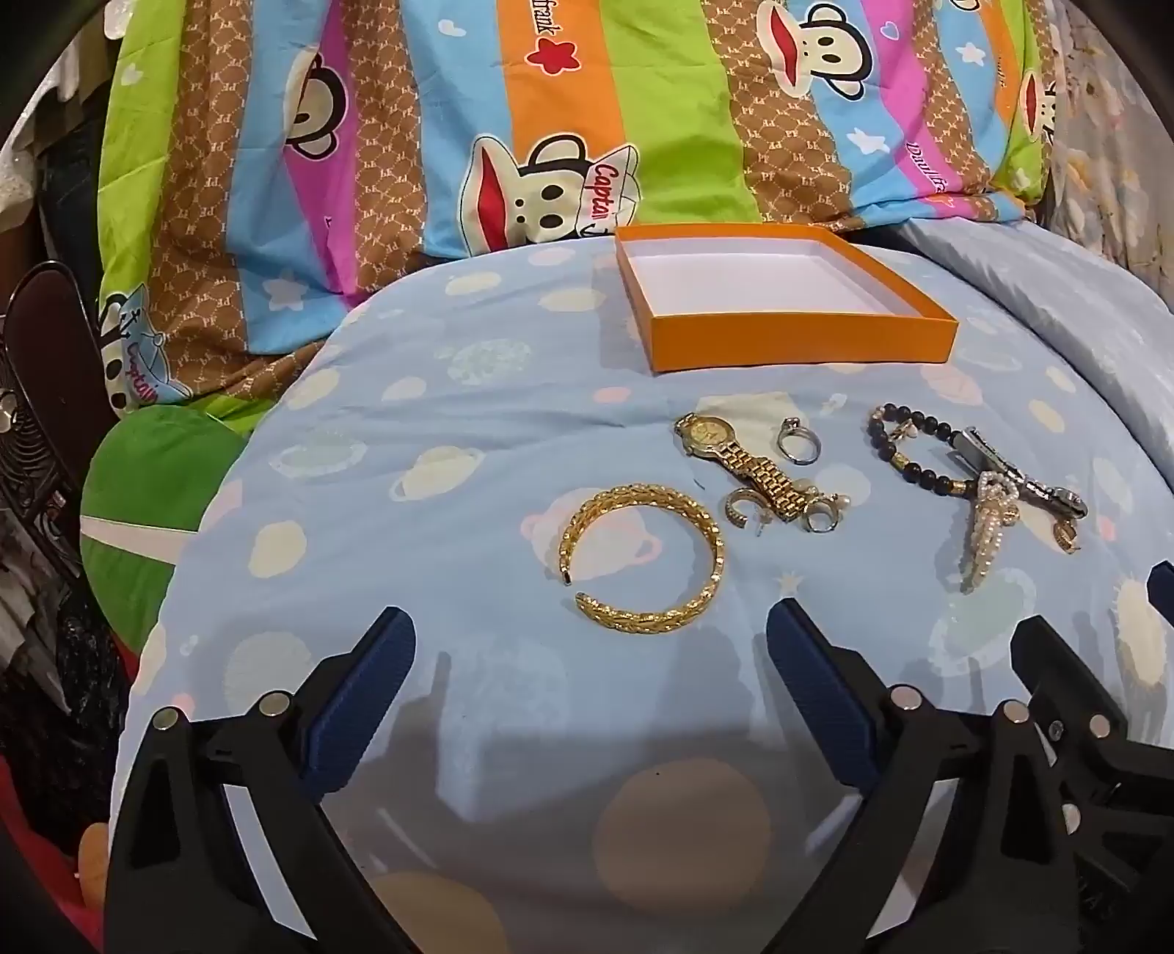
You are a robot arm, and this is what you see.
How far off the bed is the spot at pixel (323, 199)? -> 11.4 cm
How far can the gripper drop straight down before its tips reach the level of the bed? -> 1.6 cm
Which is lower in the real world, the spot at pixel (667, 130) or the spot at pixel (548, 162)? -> The spot at pixel (548, 162)
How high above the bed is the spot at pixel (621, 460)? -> 0.0 cm
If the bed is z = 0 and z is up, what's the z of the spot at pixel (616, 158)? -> 8.0 cm
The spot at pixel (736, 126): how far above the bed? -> 12.1 cm
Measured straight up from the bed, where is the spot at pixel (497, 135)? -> 13.0 cm
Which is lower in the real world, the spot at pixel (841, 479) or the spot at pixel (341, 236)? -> The spot at pixel (841, 479)
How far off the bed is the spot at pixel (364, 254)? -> 2.5 cm
